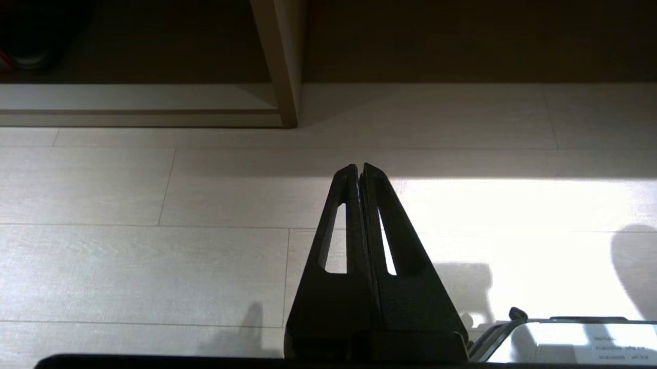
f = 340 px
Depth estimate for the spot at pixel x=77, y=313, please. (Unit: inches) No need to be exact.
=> About 26 inches
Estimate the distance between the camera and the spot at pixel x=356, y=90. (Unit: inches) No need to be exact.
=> About 33 inches
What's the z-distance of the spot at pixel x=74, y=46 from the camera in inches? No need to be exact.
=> About 33 inches
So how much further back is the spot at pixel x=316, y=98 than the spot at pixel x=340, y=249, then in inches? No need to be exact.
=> About 8 inches
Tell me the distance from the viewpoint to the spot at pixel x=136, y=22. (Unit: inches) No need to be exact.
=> About 34 inches
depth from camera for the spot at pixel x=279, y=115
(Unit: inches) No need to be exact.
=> About 30 inches
